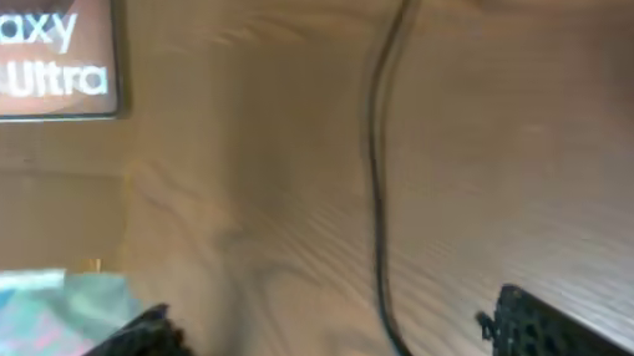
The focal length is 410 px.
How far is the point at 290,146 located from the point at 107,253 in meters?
0.692

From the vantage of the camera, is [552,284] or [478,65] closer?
[552,284]

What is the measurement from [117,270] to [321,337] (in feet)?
2.410

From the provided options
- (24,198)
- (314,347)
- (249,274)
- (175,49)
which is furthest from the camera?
(24,198)

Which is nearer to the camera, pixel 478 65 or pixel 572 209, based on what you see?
pixel 572 209

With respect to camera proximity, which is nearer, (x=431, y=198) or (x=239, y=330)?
(x=431, y=198)

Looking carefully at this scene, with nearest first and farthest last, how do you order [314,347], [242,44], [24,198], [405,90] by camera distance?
[405,90] → [314,347] → [242,44] → [24,198]

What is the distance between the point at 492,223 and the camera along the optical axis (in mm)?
191

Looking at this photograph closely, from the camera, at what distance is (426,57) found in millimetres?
230

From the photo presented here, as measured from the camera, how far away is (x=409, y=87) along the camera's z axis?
0.239 m

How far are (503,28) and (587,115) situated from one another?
6.0 cm

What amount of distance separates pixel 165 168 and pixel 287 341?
16.01 inches

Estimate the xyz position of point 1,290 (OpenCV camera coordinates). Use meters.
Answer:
(-0.598, 0.214, 0.760)

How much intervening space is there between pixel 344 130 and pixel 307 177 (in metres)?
0.055

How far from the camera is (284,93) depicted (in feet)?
1.166

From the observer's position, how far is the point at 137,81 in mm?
821

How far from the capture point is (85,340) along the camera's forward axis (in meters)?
0.872

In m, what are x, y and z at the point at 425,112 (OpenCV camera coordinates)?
(0.061, -0.037, 0.228)

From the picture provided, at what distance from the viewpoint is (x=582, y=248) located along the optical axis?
0.159 metres

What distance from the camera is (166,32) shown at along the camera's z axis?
69.4 centimetres

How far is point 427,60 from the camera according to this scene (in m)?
0.229

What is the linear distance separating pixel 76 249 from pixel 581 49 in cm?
90.9

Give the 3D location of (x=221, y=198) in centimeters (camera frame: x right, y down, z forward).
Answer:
(-10.7, 2.3, 45.2)
